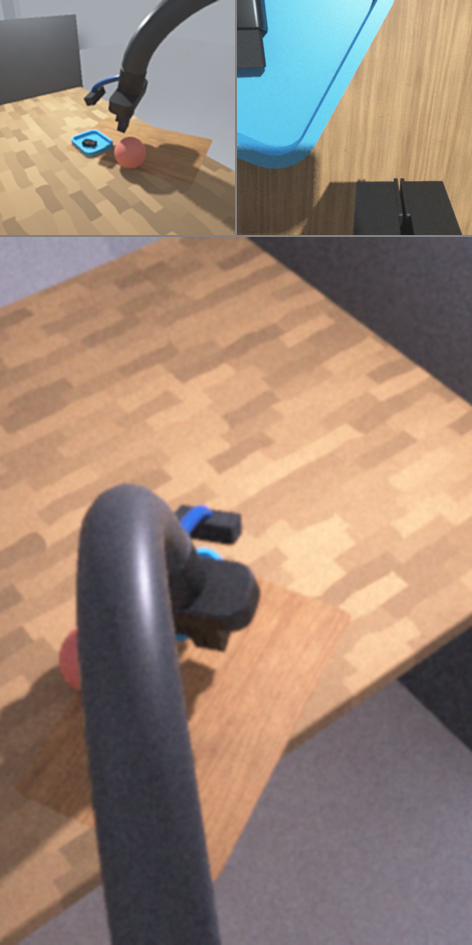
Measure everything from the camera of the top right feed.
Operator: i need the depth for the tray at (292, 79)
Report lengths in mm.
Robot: 113 millimeters
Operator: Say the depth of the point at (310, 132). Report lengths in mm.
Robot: 109 millimeters
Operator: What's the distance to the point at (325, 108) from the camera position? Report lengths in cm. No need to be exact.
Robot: 11 centimeters
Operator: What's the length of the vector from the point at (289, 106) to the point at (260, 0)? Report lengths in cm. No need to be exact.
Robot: 4 centimeters
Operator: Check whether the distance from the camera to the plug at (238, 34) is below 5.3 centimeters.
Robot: No
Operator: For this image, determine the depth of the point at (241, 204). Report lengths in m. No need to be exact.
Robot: 0.13 meters
